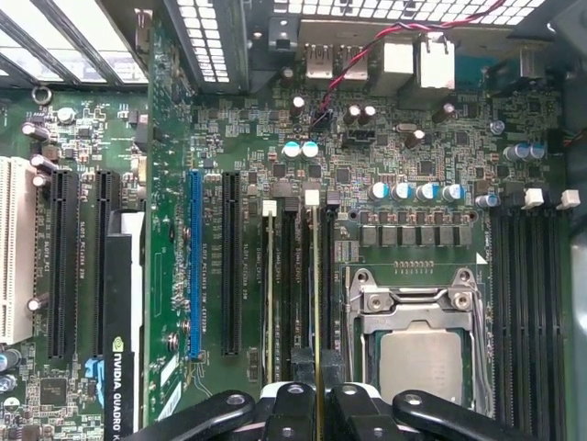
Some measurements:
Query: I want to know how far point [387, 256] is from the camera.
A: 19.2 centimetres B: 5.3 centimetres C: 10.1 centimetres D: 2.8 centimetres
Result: A
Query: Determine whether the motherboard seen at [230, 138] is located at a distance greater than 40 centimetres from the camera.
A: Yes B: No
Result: B
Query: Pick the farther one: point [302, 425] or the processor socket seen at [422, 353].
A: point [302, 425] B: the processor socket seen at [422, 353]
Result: B
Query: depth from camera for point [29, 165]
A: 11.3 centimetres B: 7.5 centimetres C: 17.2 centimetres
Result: C
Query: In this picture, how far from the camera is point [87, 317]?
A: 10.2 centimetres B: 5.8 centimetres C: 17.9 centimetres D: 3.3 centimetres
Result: C
